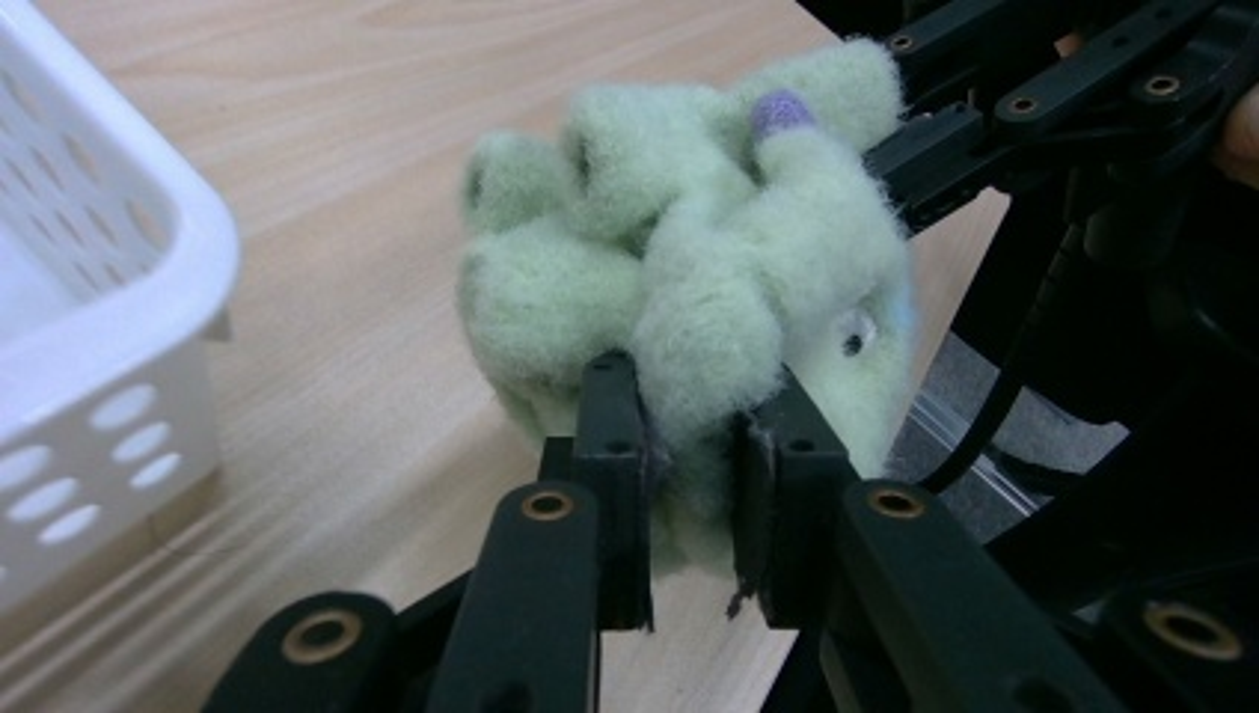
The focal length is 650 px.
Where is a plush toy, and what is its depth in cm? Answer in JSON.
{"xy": [687, 239], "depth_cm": 8.9}
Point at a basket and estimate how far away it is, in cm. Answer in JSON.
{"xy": [120, 248], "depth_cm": 11.1}
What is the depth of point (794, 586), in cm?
7.1
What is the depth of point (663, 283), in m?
0.09
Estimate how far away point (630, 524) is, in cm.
7.4
